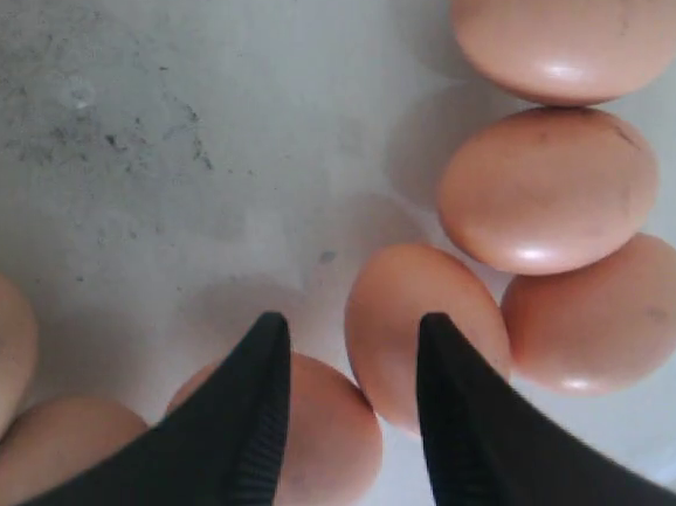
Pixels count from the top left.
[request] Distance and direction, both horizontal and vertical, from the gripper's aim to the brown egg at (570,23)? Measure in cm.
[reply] Right 4.2 centimetres, up 6.5 centimetres.
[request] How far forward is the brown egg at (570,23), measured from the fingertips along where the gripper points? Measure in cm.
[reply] About 1.9 centimetres.
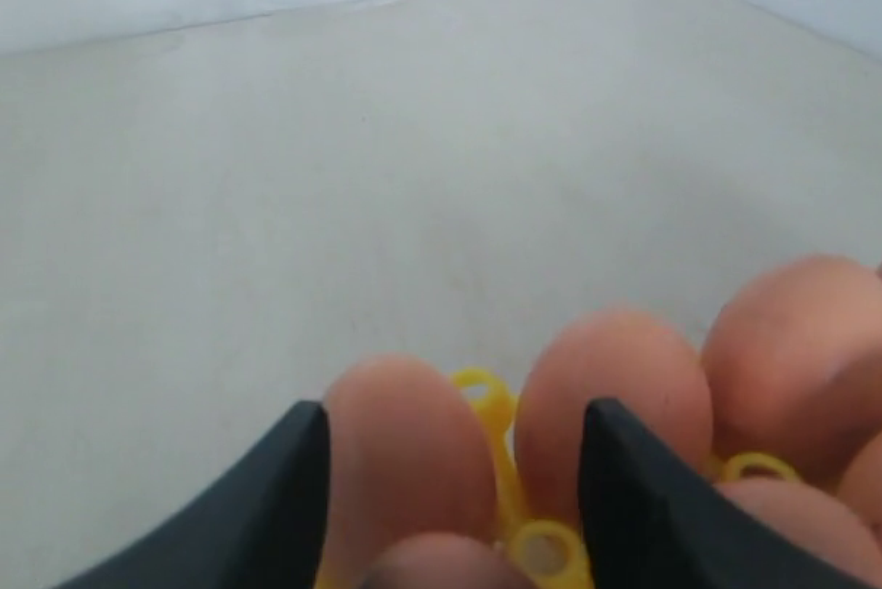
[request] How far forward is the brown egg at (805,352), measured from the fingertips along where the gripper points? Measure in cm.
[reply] About 3.6 centimetres.
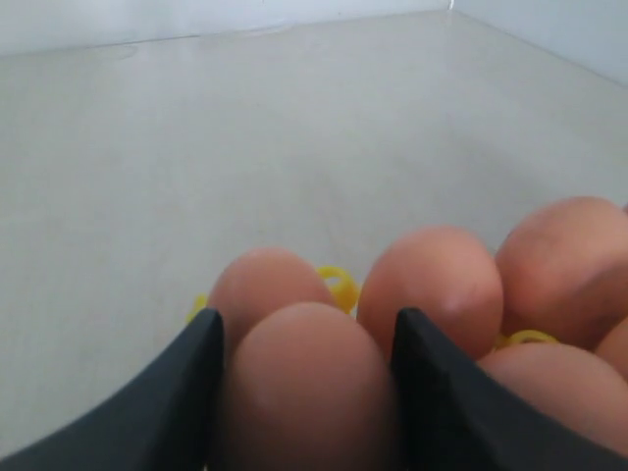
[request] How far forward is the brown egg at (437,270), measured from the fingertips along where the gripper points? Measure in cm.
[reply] About 2.6 centimetres.
